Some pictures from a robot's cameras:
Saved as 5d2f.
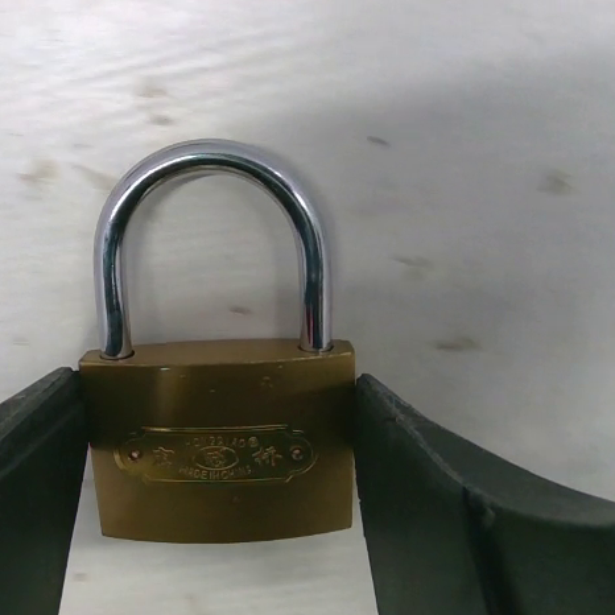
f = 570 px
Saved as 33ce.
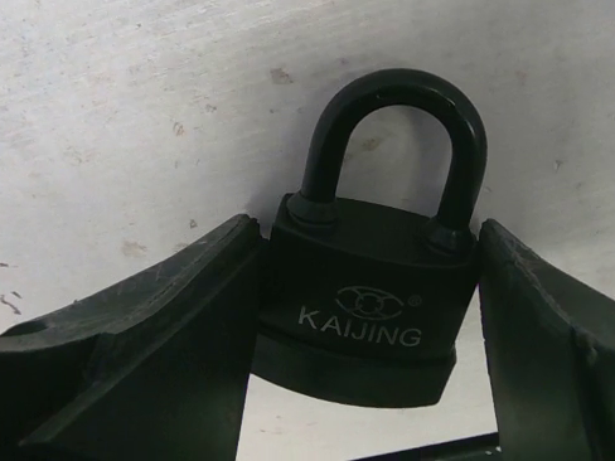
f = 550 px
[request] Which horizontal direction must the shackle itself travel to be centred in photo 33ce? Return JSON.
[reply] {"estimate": "left"}
